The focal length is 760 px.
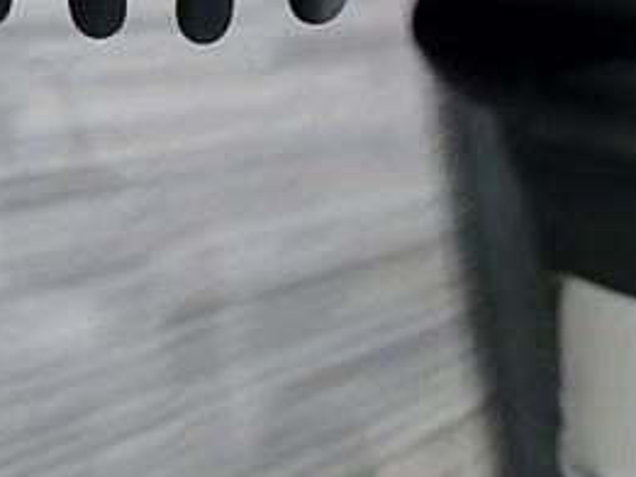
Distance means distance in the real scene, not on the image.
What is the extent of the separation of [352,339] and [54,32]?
476mm

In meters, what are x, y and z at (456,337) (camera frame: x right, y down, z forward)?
(0.173, 0.125, 1.022)

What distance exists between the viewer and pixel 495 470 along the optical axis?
106.7 cm

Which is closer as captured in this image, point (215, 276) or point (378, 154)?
point (215, 276)

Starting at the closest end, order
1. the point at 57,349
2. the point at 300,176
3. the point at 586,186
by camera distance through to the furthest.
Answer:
the point at 586,186 → the point at 57,349 → the point at 300,176

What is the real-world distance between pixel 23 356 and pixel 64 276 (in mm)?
78

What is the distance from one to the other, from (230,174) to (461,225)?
1.201 ft

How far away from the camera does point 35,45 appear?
0.646 m

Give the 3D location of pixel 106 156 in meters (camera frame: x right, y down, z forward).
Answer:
(-0.198, -0.076, 0.690)

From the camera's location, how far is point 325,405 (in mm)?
868

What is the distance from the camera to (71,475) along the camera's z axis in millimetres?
664

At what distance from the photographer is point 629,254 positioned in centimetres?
7.2

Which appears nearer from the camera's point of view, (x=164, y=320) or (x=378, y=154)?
(x=164, y=320)

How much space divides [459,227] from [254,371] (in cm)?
37.0

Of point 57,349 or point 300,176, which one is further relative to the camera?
point 300,176

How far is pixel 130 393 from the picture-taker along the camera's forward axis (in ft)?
2.310

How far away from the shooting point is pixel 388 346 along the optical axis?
0.937 meters

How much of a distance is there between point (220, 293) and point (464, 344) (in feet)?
1.280

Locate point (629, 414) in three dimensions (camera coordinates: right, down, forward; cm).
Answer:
(3.1, 1.8, 8.4)

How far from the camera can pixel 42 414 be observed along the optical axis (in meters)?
0.645

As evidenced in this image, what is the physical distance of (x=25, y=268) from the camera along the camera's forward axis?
25.07 inches

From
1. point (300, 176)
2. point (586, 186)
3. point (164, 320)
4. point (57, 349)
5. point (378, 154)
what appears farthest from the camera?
point (378, 154)

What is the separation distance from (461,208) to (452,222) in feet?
0.074
